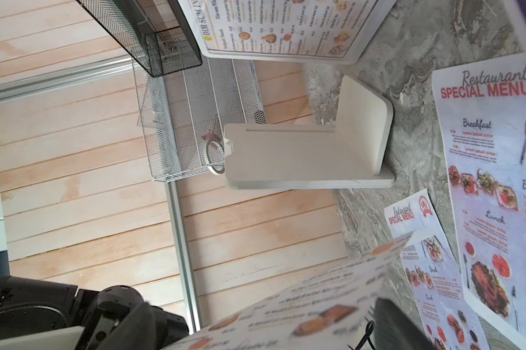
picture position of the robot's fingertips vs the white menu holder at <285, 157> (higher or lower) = lower
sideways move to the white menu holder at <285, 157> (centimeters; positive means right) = 2.2
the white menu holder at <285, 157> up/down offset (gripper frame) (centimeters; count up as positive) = -10.6
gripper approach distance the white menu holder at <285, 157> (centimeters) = 30.3
